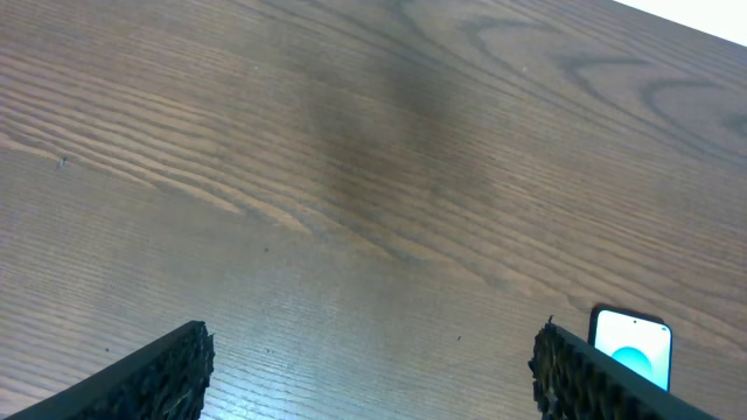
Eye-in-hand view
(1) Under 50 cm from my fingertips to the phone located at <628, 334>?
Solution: Yes.
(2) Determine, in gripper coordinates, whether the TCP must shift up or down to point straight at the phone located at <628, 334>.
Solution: Down.
